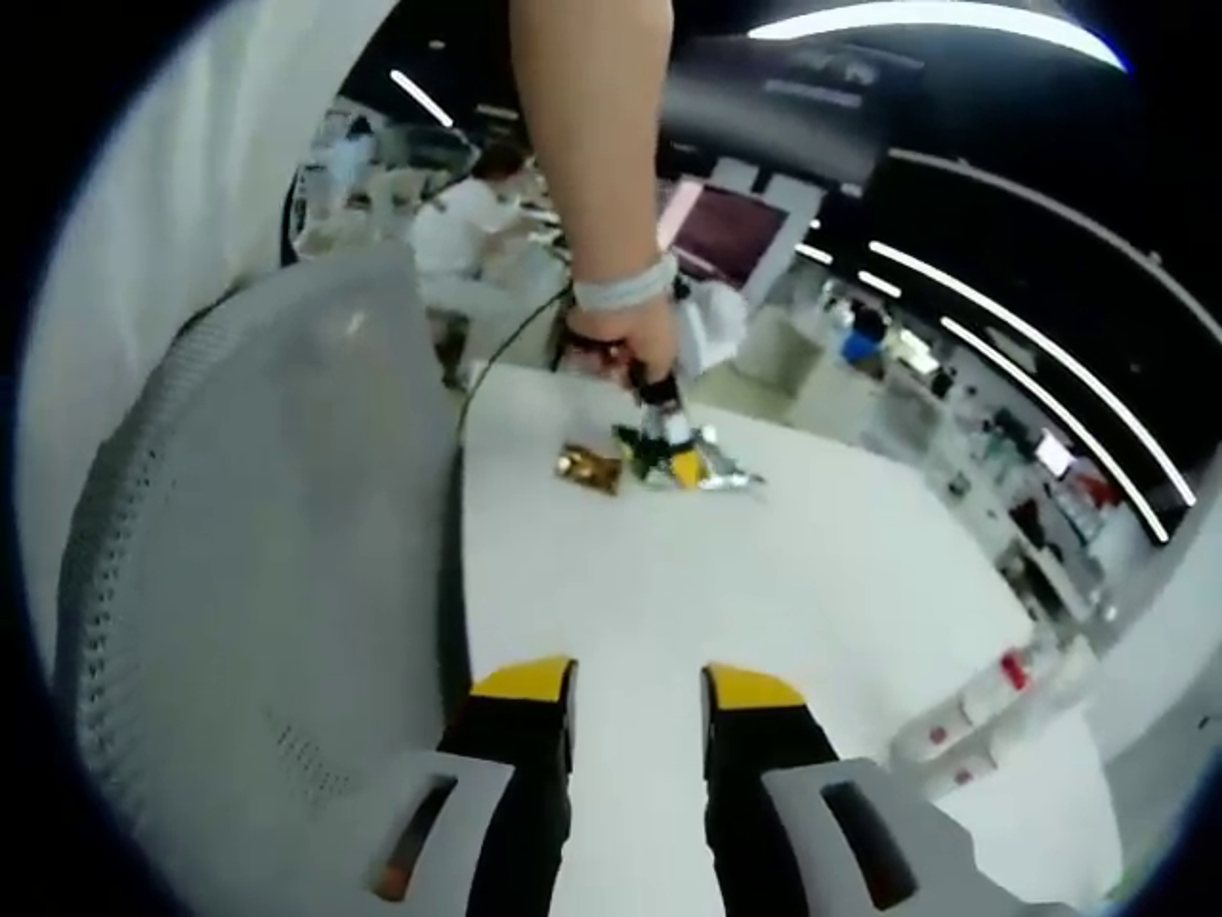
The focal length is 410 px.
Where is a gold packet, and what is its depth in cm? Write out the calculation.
Location: (579, 467)
Edge pixels: (557, 457), (619, 478)
Size in pixels = sqrt((619 - 557)^2 + (478 - 457)^2) = 65 px
Actual size ≈ 6.3 cm
Distance from the camera = focal length * actual size / size in pixels = 410 * 6.3 / 65 = 39.7 cm
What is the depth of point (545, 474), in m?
0.36
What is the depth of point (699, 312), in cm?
32.1
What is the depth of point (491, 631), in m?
0.22
